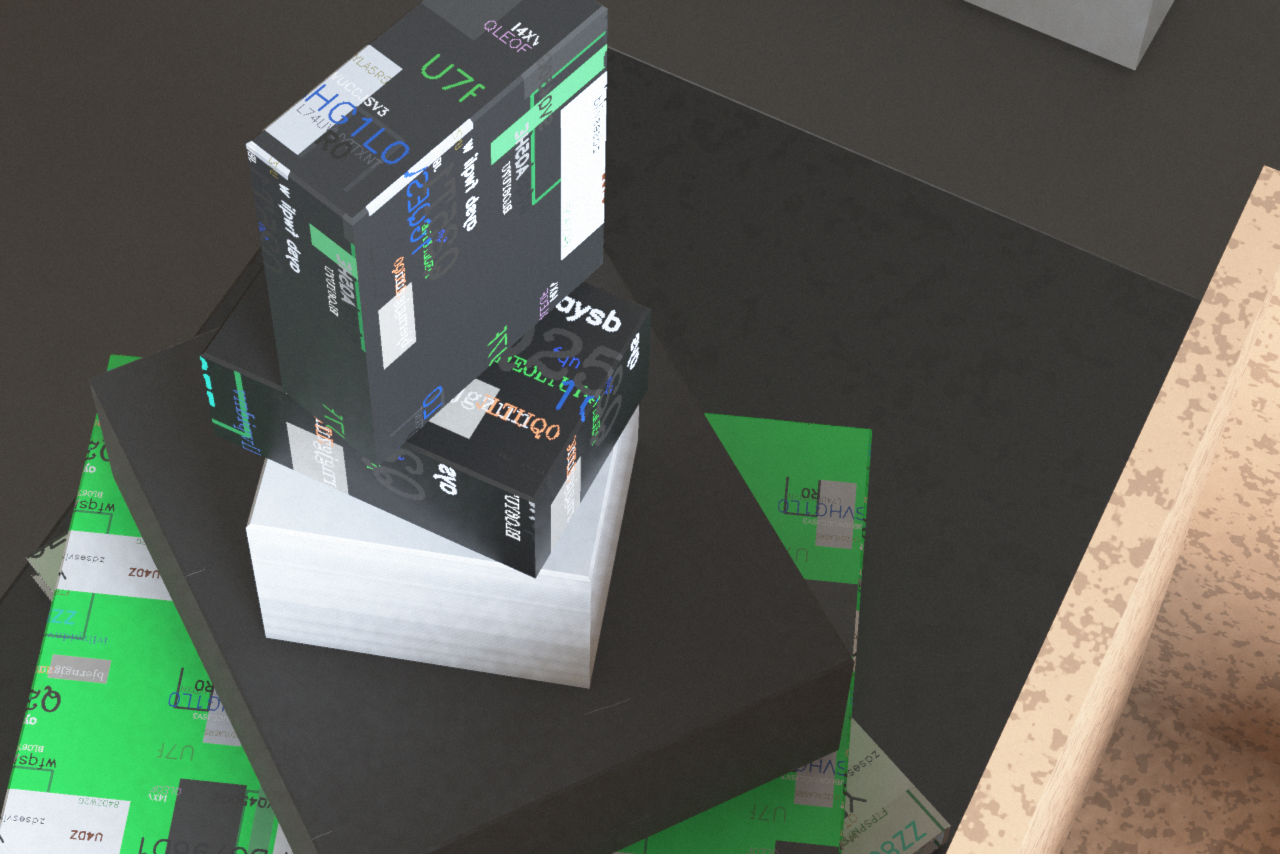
Prompt: What's the distance from my viewpoint to the spot at x=1180, y=143? Tell me briefly.
Response: 2045 millimeters or so.

Prompt: What's the distance from my viewpoint to the spot at x=511, y=323? Tell me briefly.
Response: 630 millimeters or so.

Prompt: What's the distance from my viewpoint to the box near x=431, y=207? Tell me briefly.
Response: 568 millimeters or so.

Prompt: What's the distance from my viewpoint to the spot at x=1203, y=264? Tell me briefly.
Response: 1991 millimeters or so.

